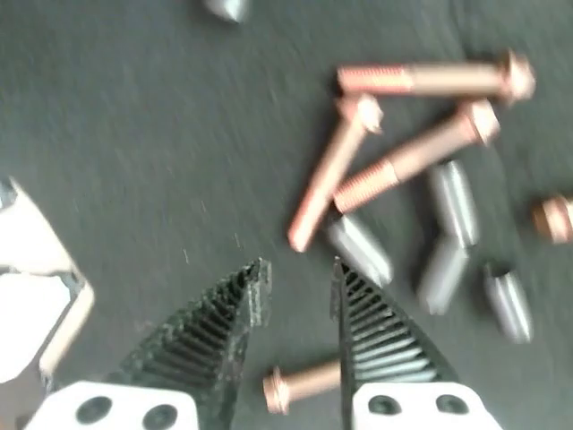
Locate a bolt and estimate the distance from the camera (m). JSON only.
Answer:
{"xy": [327, 175], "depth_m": 0.189}

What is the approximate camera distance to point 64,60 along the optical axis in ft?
0.588

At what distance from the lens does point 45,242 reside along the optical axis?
199 millimetres

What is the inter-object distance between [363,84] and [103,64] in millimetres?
115

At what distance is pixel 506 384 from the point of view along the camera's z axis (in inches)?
9.25

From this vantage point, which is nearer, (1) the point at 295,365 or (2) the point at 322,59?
(2) the point at 322,59

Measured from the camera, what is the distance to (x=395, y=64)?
183 mm

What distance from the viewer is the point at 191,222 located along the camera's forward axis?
0.202 meters

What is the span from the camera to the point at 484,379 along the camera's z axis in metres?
0.234

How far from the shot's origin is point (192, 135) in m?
0.190

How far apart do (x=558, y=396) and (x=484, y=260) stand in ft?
0.347

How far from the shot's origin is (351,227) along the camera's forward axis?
19.4 centimetres

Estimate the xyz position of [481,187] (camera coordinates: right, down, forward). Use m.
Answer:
(0.098, -0.010, 0.200)

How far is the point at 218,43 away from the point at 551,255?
196mm

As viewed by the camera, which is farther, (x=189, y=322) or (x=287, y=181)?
(x=287, y=181)

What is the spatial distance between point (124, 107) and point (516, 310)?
21.7cm

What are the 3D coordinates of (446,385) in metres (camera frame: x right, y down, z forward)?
(0.032, 0.034, 0.079)

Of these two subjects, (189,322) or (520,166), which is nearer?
(189,322)
